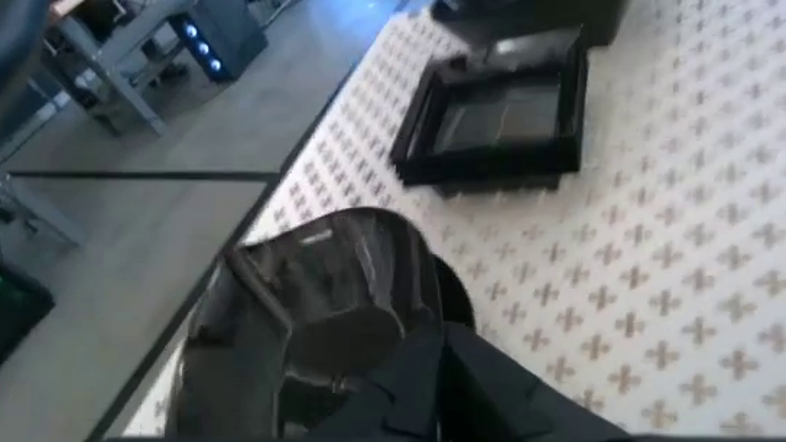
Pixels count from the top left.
Question: How should I move, left or right, to get my gripper in line with the rounded glossy black mini plate near (312, 312)?
(a) left
(b) right
Answer: (a)

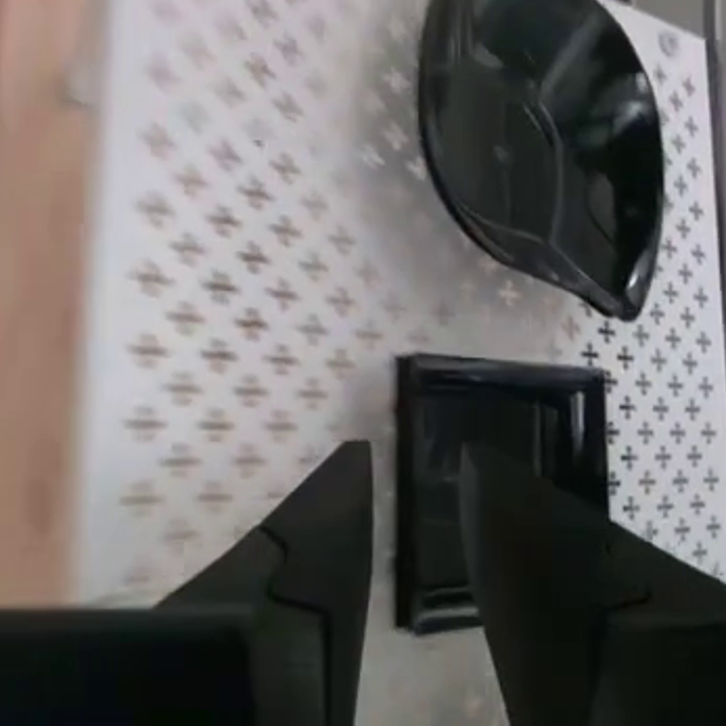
Question: How should I move, left or right, to get my gripper in line with the square plate near (436, 486)?
(a) left
(b) right
Answer: (b)

